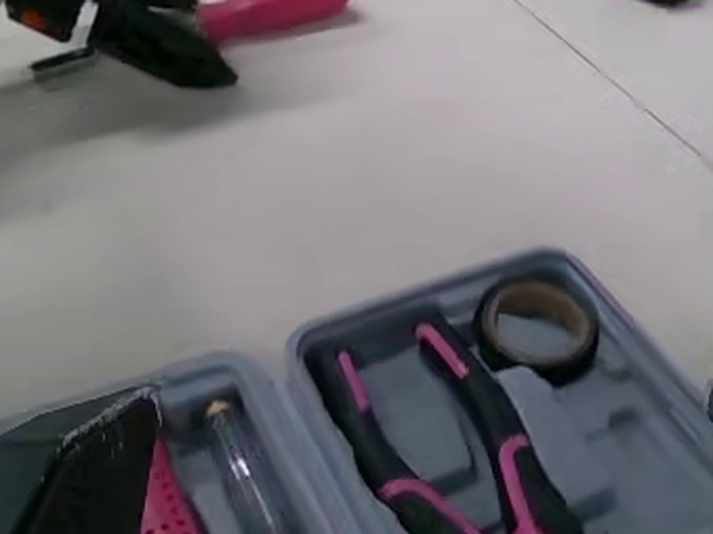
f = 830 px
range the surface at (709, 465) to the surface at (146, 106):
29.2cm
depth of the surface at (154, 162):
37.1cm
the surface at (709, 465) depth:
25.6cm
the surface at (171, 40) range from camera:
39.6cm
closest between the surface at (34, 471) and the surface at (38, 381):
the surface at (34, 471)
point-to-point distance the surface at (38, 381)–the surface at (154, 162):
12.2cm
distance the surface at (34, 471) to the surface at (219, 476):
18.9cm
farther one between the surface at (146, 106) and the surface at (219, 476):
the surface at (146, 106)
